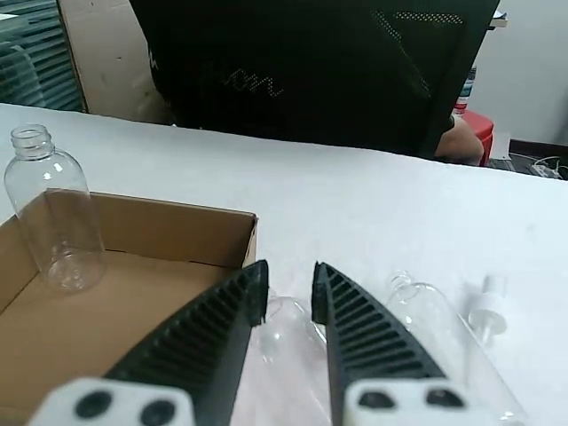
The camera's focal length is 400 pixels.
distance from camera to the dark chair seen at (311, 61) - 20.8 inches
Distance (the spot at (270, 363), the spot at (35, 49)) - 45.2 inches
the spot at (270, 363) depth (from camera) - 9.5 inches
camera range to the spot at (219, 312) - 4.2 inches
